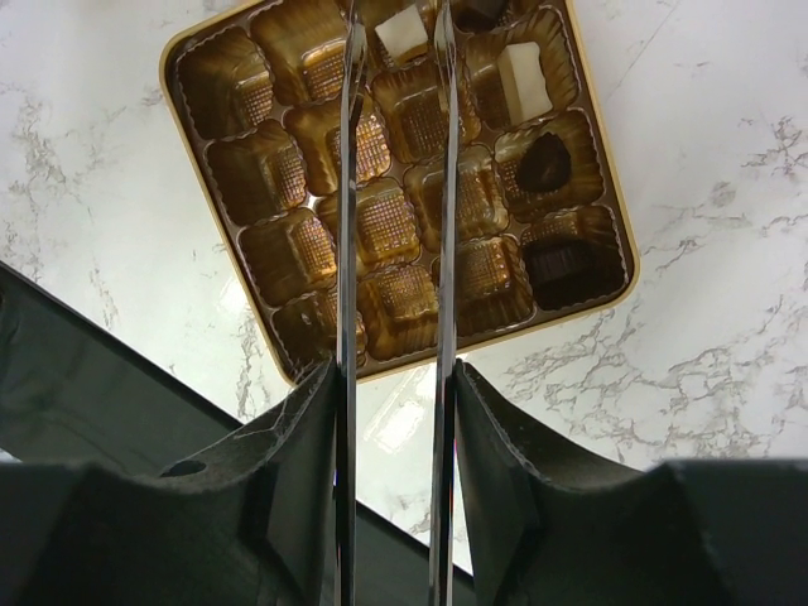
Query: Would cropping away the right half of this picture keep the part of the gold tray at x=250, y=78 in view?
Result: yes
Query: If someone looks at a mirrored copy of this photo, which side, left or right, should they search for the gold tray at x=250, y=78?
Result: right
